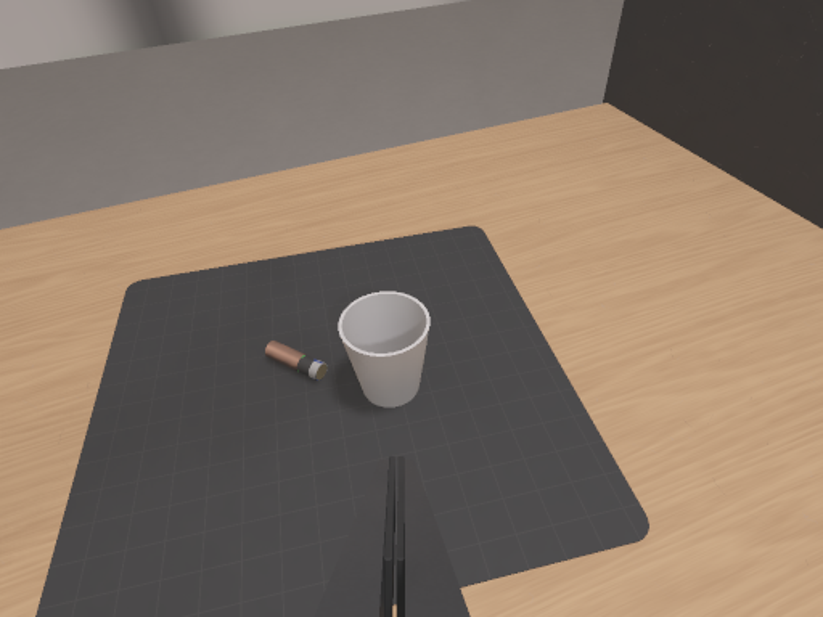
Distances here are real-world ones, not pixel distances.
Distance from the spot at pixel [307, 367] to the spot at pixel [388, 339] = 0.082 meters
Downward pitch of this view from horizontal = 43 deg
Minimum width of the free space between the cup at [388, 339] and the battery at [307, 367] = 0.036 meters
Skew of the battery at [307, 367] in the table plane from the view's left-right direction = 30 deg
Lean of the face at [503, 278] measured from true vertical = 88 deg
